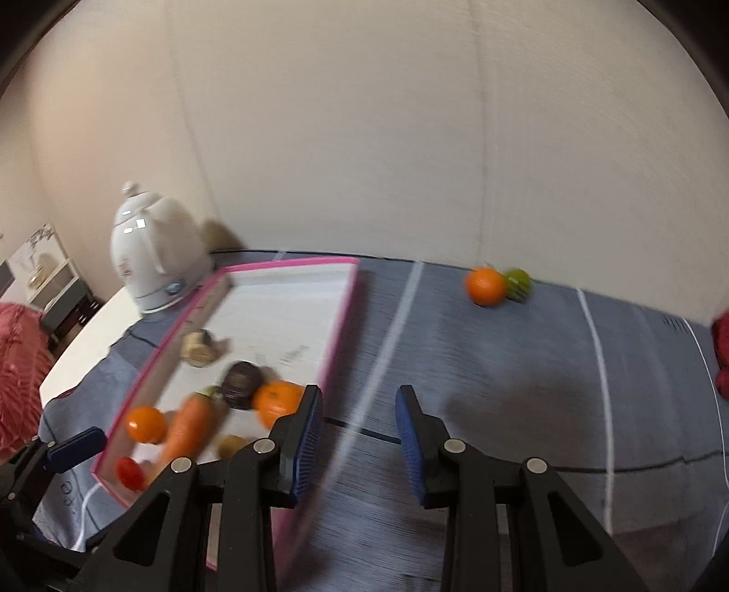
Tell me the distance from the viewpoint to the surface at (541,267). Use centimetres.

Maybe 26.3 cm.

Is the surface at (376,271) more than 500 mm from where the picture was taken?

No.

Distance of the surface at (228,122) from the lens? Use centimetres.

Somewhere near 27.1 cm.

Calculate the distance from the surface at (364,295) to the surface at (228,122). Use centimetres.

approx 29.5 cm

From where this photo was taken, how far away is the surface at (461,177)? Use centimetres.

24.0 cm.

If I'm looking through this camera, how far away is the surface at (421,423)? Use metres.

The surface at (421,423) sits about 0.085 m away.

